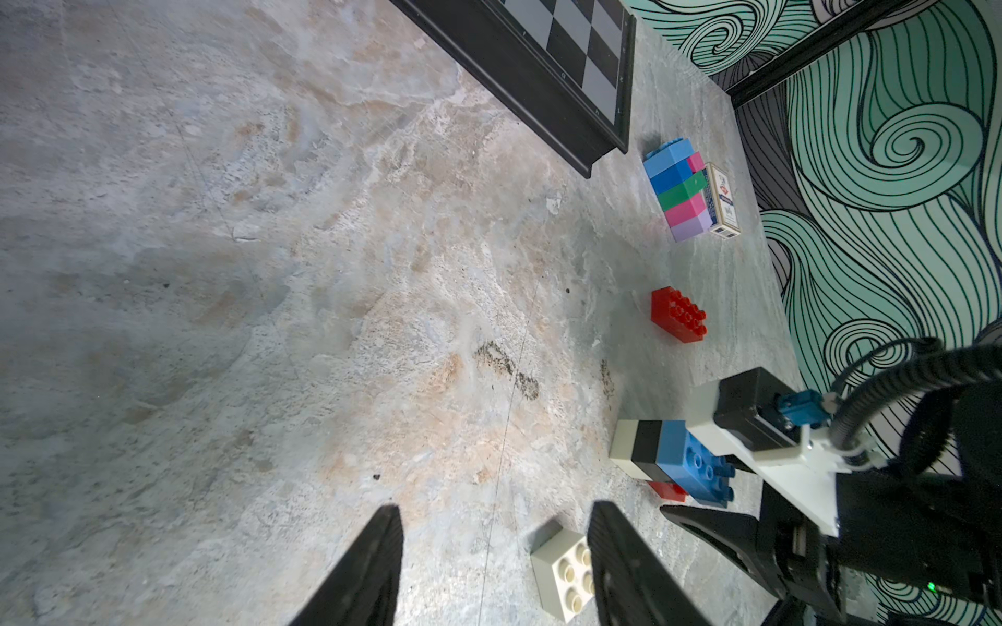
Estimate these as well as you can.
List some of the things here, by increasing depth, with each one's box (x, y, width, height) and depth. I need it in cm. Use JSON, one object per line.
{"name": "white toy brick", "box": [531, 529, 63, 94], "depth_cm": 20.0}
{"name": "colorful toy brick stack", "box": [610, 419, 125, 89], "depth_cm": 24.4}
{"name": "white toy brick", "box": [609, 419, 43, 62], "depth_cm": 26.9}
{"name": "black and white chessboard", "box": [503, 0, 124, 125], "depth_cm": 29.8}
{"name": "red toy brick", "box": [651, 287, 56, 56], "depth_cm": 34.1}
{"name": "blue toy brick", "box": [643, 139, 52, 39], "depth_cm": 38.8}
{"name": "colorful toy brick stack", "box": [643, 138, 69, 104], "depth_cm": 39.0}
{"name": "blue toy brick", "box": [650, 159, 44, 36], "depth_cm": 39.1}

